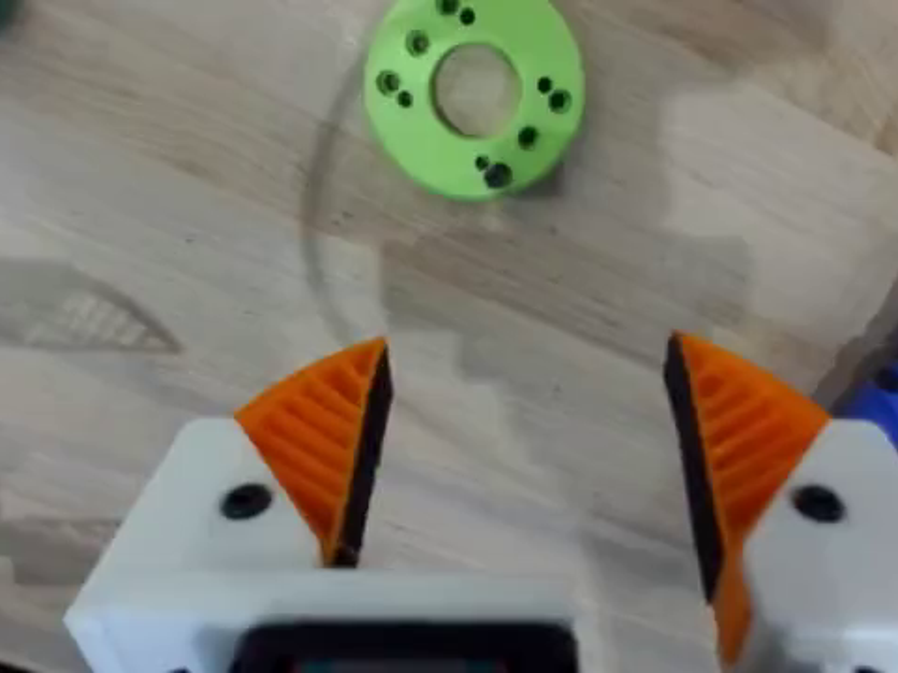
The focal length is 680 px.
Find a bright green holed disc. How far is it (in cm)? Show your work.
Pixel: (472, 169)
Endpoints: (365, 100), (584, 100)
Span in the image = 584 - 365 = 219 px
Real span ≈ 8.9 cm
Depth = focal length · real span / span in the image = 680 · 8.9 / 219 = 27.6 cm
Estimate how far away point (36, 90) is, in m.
0.29
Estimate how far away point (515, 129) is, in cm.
28.3
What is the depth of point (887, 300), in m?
0.34
